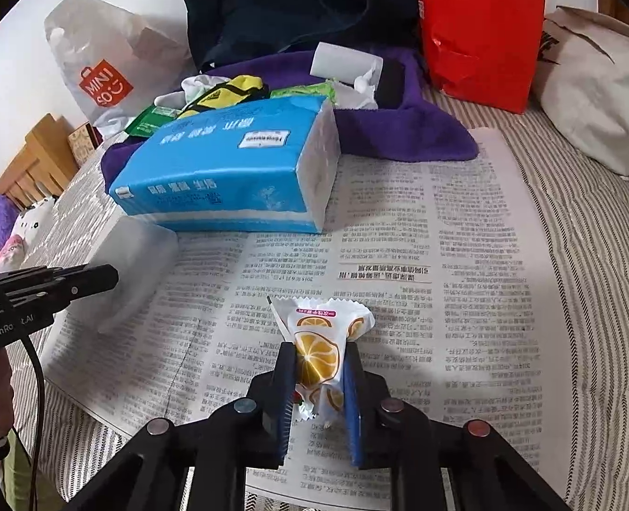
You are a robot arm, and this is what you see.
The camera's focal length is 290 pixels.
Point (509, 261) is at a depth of 13.2 cm.
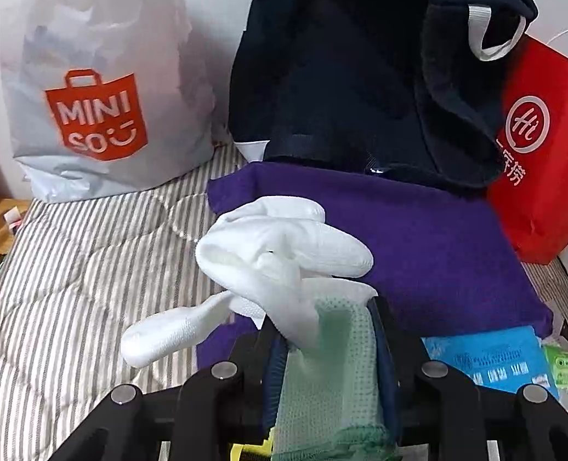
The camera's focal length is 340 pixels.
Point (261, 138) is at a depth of 38.7 cm.
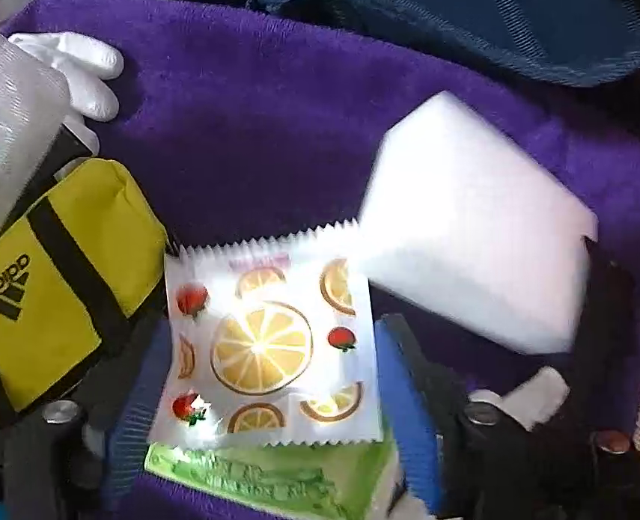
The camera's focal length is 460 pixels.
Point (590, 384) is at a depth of 12.3 cm.
